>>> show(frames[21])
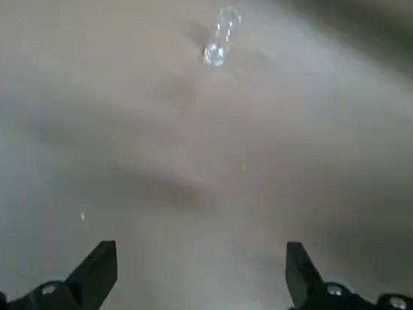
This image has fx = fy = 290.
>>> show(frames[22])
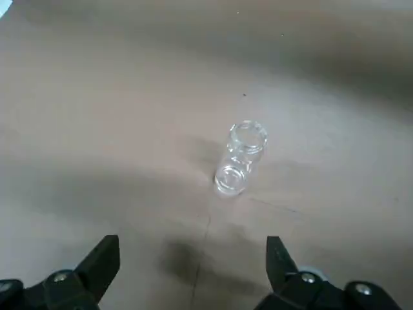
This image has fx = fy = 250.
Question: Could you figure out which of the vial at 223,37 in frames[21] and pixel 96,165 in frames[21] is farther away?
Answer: The vial at 223,37 in frames[21].

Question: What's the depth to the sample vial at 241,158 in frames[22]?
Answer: About 8.1 inches.

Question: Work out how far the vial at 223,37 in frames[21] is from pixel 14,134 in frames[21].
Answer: About 10.2 inches.

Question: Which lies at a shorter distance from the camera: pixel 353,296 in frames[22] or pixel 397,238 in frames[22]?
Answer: Pixel 353,296 in frames[22].

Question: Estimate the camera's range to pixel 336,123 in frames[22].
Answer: About 10.1 inches.

